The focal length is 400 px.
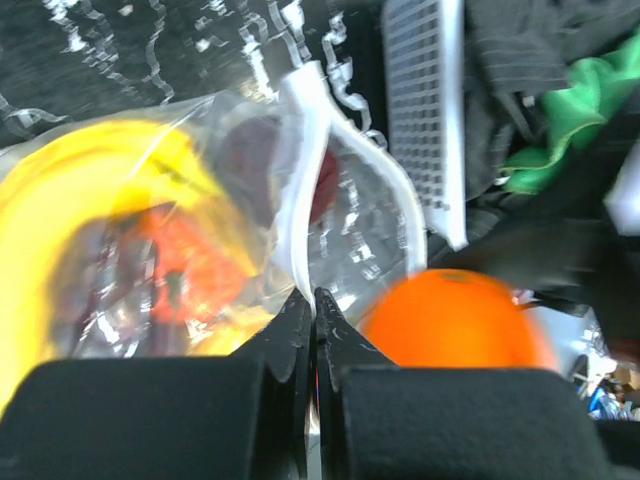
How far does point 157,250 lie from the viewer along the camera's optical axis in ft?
0.77

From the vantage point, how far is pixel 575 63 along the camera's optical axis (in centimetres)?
34.1

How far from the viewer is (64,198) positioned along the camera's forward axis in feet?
0.67

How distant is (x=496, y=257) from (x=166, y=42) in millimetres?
241

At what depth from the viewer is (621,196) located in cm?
13.8

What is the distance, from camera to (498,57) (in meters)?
0.24

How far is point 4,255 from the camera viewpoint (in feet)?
0.64

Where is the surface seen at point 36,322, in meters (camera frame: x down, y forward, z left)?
(0.044, 0.207, 0.150)

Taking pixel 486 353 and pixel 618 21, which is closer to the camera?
pixel 486 353

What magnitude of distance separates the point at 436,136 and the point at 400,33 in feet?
0.32

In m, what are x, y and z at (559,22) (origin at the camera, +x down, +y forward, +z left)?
(-0.164, 0.295, -0.181)

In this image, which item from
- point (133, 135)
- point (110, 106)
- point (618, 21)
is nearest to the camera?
point (133, 135)

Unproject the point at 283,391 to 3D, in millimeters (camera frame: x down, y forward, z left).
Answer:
(16, 42, 4)

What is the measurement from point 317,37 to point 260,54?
5.5cm

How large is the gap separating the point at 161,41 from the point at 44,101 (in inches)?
3.17

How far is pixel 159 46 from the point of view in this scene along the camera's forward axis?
0.838 feet

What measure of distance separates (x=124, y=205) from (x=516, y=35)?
265 millimetres

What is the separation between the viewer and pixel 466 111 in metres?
0.27

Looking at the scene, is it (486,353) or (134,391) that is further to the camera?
(486,353)

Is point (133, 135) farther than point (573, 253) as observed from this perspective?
Yes

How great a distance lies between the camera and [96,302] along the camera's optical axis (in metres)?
0.23

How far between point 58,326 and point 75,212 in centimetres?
6.5

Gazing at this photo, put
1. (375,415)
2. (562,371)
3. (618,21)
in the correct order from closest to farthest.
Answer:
(375,415), (618,21), (562,371)
